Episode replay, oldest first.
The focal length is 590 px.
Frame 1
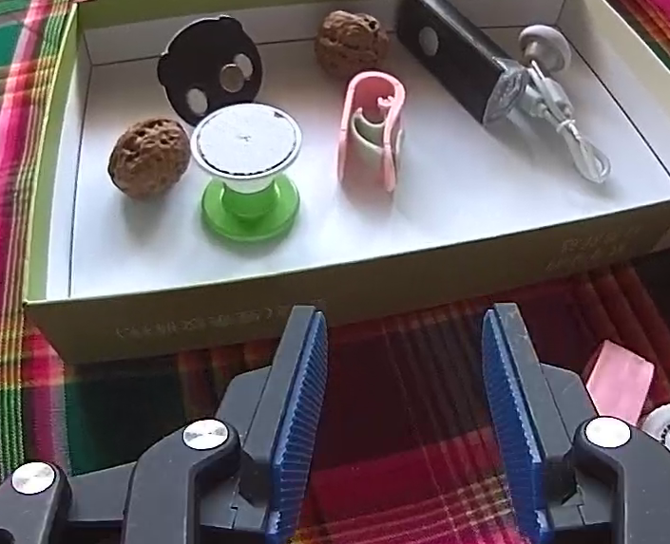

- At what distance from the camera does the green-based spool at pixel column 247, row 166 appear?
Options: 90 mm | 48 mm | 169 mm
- 169 mm
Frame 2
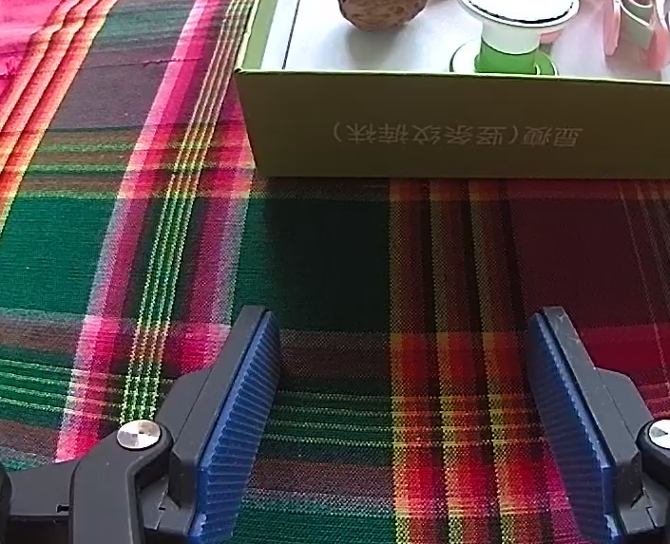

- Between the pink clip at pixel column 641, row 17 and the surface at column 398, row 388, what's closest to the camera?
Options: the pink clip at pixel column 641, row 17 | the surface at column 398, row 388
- the surface at column 398, row 388
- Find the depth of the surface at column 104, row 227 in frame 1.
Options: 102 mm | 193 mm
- 193 mm
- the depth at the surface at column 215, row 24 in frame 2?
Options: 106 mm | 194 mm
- 194 mm
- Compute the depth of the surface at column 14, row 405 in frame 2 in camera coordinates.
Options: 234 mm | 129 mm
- 129 mm
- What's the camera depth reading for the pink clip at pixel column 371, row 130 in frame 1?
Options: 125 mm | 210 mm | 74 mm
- 210 mm
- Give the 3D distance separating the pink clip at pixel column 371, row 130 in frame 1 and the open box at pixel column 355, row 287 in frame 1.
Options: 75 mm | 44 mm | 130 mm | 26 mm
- 75 mm
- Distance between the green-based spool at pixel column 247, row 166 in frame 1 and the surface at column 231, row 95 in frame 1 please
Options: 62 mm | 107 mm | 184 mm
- 62 mm
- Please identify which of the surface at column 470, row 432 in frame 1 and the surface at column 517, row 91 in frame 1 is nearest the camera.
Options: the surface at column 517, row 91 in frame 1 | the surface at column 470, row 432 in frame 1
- the surface at column 470, row 432 in frame 1
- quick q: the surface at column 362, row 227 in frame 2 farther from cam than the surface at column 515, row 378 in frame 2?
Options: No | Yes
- Yes
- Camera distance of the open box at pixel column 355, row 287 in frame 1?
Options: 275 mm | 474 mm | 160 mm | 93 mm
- 160 mm
